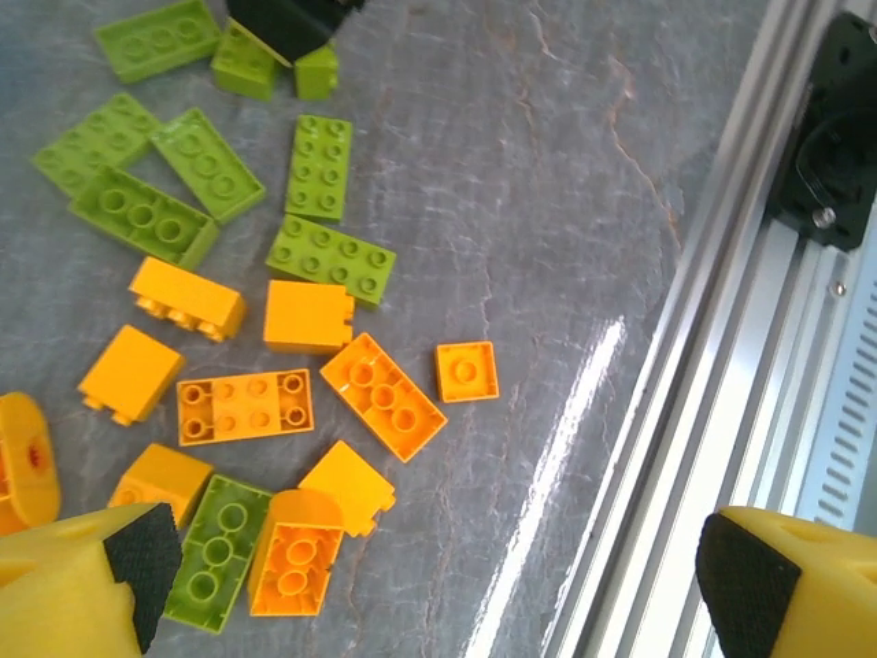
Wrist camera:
Question: In this wrist-cam shot, is the bright orange plastic brick at 370,383 right of the fingers? Yes or no?
Answer: No

Question: how much the gripper must go left-right, up-down and front-back for touching the orange block at 299,540?
Answer: 62 mm to the left / 117 mm down / 105 mm forward

Question: How far must I translate sideways so my jaws align with the orange lego at 134,369?
Answer: 150 mm to the left

Question: What is the depth gap between the gripper fingertips and the orange lego at 134,369, along the approach direction only?
Answer: 159 mm

Question: From the fingertips, how far forward (along the gripper axis) is the bright orange plastic brick at 370,383?
Answer: 170 mm

